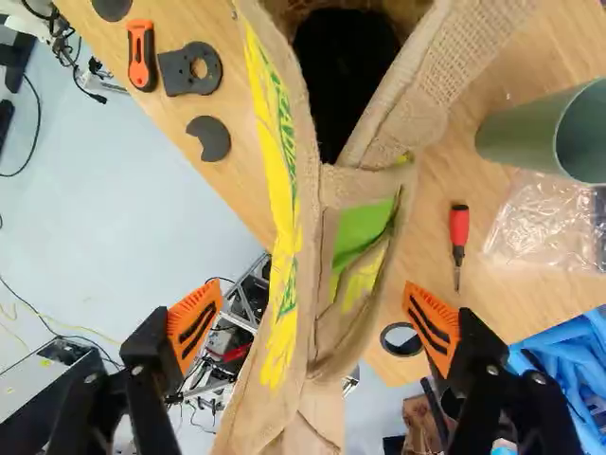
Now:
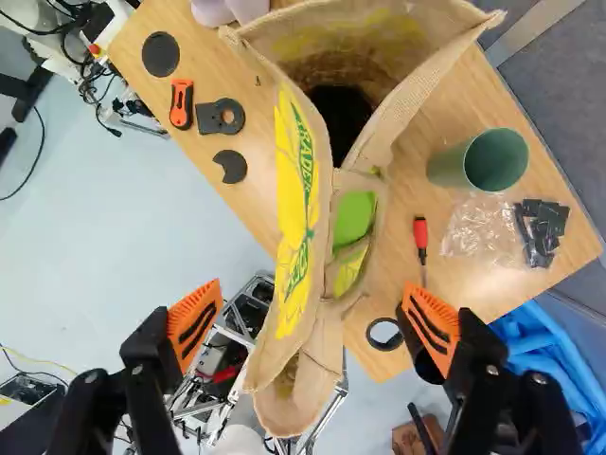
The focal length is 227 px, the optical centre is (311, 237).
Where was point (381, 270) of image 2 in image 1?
[401, 270]
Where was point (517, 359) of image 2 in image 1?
[549, 350]
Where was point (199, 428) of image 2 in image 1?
[213, 400]
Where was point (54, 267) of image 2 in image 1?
[71, 242]
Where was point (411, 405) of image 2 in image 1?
[424, 379]
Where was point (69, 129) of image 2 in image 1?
[61, 97]
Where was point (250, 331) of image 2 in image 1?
[258, 313]
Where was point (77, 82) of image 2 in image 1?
[49, 42]
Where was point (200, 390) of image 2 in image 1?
[211, 367]
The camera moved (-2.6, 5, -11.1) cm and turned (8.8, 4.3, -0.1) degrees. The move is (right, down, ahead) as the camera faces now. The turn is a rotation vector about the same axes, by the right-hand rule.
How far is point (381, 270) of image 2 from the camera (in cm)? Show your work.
Same point in image 1: (401, 270)
Lens distortion: small
Without the rotation = (401, 270) rotated by (-8.8, -4.3, 0.1) degrees = (384, 305)
Parallax in y = 305 - 270 = 35 px
Pixels from centre = 305 - 237 = 68 px
Depth = (focal length * move down - pixels from centre * move ahead) / parallax = (227 * 5 - 68 * (-11.1)) / 35 = (1135 - (-754.8)) / 35 = 1889.8 / 35 = 54.0 cm
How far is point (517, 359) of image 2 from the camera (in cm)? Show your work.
Same point in image 1: (549, 350)
Lens distortion: too large to triangulate
Depth by eye ~ 103.8 cm
